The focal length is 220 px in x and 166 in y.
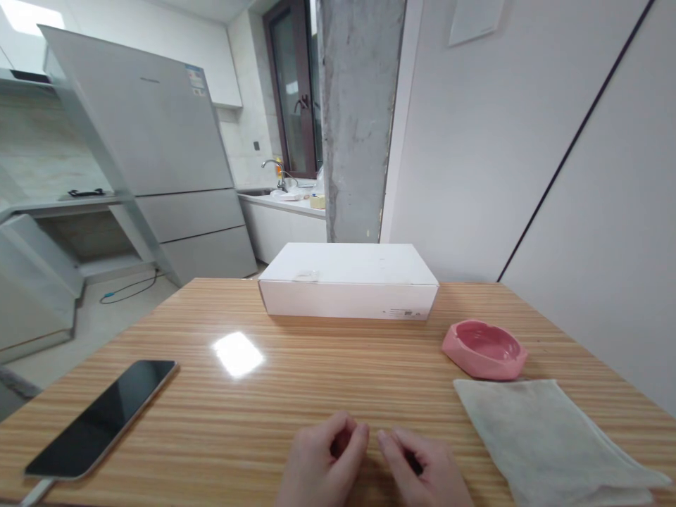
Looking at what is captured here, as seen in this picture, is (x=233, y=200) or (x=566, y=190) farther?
(x=233, y=200)

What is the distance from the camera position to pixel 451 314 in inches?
19.71

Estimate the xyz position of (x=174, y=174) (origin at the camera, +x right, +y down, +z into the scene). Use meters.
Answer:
(-0.898, -0.578, 1.189)

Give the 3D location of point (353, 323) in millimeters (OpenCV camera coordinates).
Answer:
(31, 196, 470)

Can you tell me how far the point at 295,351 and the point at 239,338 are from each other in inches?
4.74

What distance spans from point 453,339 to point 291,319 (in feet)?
1.02

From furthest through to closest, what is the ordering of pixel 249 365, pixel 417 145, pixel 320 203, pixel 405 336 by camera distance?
pixel 320 203 > pixel 417 145 > pixel 405 336 > pixel 249 365

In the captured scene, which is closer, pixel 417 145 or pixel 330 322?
pixel 330 322

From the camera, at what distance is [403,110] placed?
0.57 meters

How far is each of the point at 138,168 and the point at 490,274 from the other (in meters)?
1.61

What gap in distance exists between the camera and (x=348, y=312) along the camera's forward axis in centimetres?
46.4

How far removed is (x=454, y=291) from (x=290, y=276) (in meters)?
0.45

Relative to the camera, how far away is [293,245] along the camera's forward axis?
0.60m

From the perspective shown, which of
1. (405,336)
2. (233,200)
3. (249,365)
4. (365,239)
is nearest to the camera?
(249,365)

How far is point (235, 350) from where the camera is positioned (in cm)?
40.1

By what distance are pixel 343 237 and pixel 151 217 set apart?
3.756 feet

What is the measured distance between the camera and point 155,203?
121.1cm

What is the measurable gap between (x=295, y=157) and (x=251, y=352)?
218.8cm

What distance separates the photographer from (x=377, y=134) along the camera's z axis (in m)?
0.60

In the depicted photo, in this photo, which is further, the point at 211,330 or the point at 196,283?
the point at 196,283

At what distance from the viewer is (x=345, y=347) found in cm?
40.3

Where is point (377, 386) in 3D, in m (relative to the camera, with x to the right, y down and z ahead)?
(0.059, 0.262, 0.332)

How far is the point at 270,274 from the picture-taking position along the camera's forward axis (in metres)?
0.45
